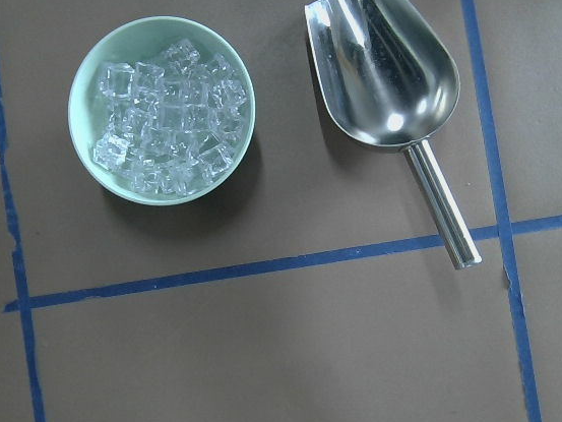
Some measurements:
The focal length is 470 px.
Query: Guess how far point (501, 50) is from the lens. Answer in cm. Tell me briefly.
Result: Approximately 38.5cm.
Query: Guess how far point (8, 194) is from the lens. Answer in cm. Tell me briefly.
Result: Approximately 39.6cm.
Query: Guess how far point (0, 35) is from the lens. Answer in cm. Tell me briefly.
Result: Approximately 40.1cm.
